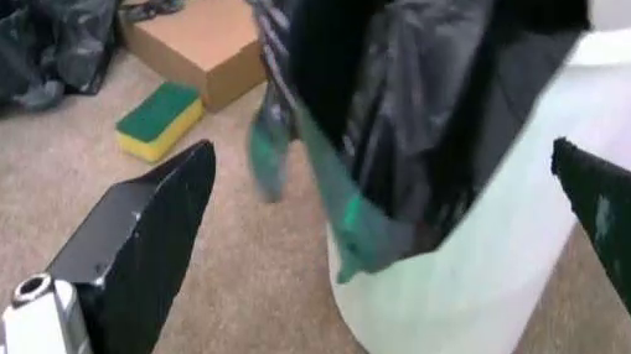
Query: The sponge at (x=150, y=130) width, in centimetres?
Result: 7.3 centimetres.
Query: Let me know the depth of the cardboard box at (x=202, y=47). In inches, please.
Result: 24.9 inches.
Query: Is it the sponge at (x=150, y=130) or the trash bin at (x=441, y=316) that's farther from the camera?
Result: The sponge.
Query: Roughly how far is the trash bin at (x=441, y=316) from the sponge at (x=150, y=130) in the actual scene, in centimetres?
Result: 42.8 centimetres.
